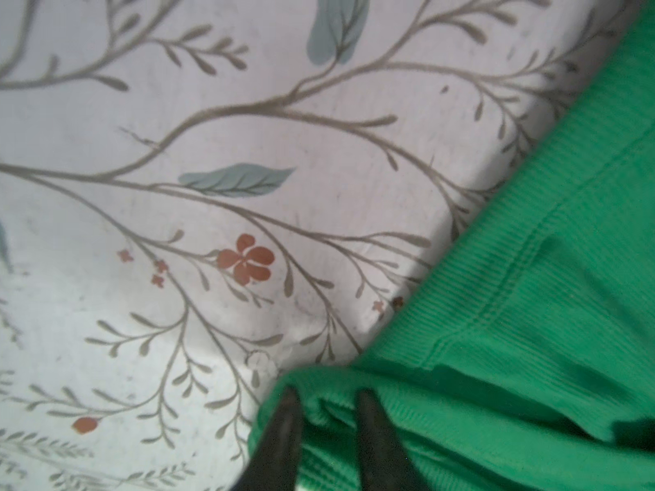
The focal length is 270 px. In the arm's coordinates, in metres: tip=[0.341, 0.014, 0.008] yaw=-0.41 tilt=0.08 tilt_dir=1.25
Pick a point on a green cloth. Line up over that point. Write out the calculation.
Green cloth: at (555, 370)
Going straight down, the gripper lands at: (329, 402)
Error right in the picture: about 0.076 m
Error up in the picture: about 0.010 m
Picture right, in the arm's axes = (cos(yaw), sin(yaw)) = (cos(-0.41), sin(-0.41)) = (0.917, -0.399)
Picture up, in the arm's axes = (-sin(yaw), cos(yaw)) = (0.399, 0.917)
Move = error right * picture right + error up * picture up = 0.076 * (0.917, -0.399) + 0.010 * (0.399, 0.917) = (0.074, -0.021) m
New position = tip + move = (0.341, 0.014) + (0.074, -0.021) = (0.415, -0.007) m
Distance to move = sqrt(0.074^2 + (-0.021)^2) = 0.077 m
Lined up already (within 0.02 m)? 0.077 >= 0.02, so no
